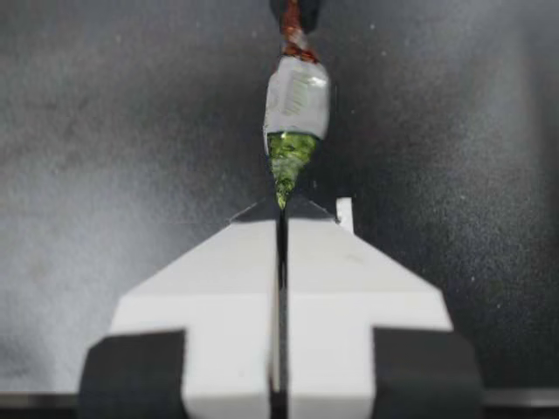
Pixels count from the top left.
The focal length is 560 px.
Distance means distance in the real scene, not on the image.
Euclidean the spot at pixel [510, 131]–the spot at pixel [24, 360] = 33.4 centimeters
the spot at pixel [510, 131] distance from viewpoint = 35.4 centimeters
depth to the spot at pixel [13, 125] = 39.5 centimeters
the spot at pixel [38, 284] camera depth = 35.2 centimeters
farther from camera (the spot at pixel [24, 360] vs the spot at pixel [100, 50]) = the spot at pixel [100, 50]
the spot at pixel [196, 169] distance from the spot at pixel [357, 57] = 13.7 centimeters
